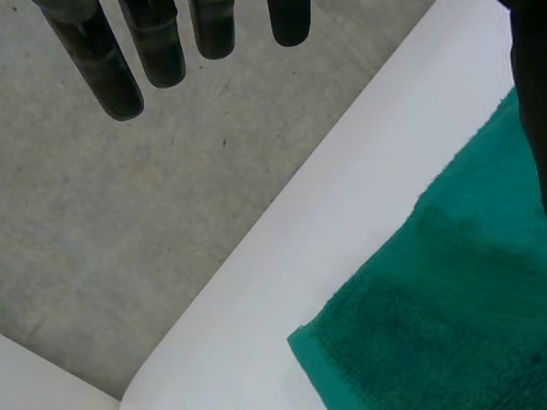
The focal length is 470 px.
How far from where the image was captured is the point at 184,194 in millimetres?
626

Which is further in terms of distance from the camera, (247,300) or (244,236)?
(244,236)

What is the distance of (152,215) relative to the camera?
2.039 feet

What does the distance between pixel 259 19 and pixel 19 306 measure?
474 millimetres

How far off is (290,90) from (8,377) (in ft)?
1.576

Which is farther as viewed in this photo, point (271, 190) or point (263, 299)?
point (271, 190)

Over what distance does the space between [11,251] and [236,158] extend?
300 millimetres

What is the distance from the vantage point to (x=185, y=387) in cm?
46.2

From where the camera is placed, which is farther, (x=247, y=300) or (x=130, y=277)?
(x=130, y=277)

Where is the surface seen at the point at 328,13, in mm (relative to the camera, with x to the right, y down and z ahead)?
(73, -255, 632)

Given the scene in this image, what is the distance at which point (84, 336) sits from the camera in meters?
0.626

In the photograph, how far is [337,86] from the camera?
2.124 ft

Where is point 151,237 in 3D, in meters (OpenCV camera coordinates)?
(-0.158, 0.043, 0.625)

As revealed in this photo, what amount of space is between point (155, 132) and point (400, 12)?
0.372m

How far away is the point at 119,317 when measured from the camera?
631 mm

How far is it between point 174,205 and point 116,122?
124mm

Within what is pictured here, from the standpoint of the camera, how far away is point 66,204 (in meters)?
0.600

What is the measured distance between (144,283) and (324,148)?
0.297 meters

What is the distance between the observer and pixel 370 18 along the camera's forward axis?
644mm

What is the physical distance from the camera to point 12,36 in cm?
56.2

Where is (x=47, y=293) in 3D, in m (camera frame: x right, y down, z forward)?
(-0.286, 0.112, 0.610)
